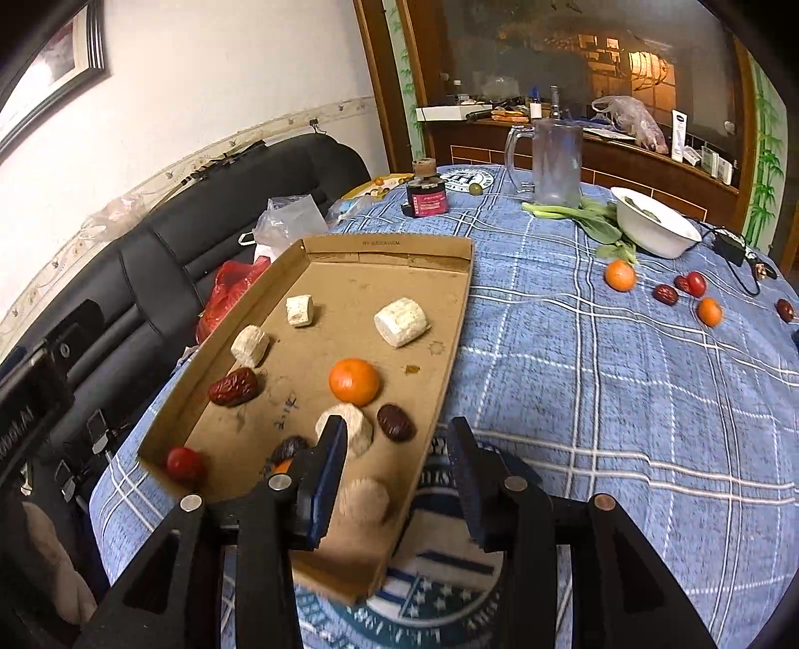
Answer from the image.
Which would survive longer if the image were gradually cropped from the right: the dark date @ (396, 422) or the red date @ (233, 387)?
the red date
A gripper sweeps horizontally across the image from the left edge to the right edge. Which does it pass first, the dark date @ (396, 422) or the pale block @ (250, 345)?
the pale block
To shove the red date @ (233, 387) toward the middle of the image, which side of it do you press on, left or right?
left
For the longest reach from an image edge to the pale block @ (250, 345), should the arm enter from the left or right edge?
right
